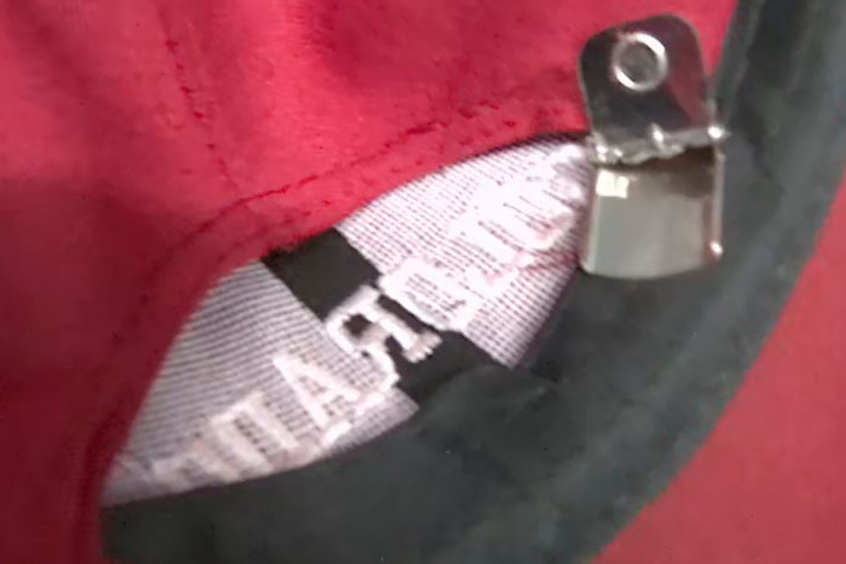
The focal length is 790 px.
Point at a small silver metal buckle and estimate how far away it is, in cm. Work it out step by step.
Position in the image: (657, 138)
Opposite edges: (590, 147), (719, 146)
Size in pixels = √((719 - 590)² + (147 - 146)²) = 129 px
Actual size ≈ 1.6 cm
Depth = focal length · actual size / size in pixels = 790 · 1.6 / 129 = 9.8 cm
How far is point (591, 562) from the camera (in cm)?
9.4
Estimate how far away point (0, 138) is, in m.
0.107
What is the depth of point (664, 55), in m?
0.098
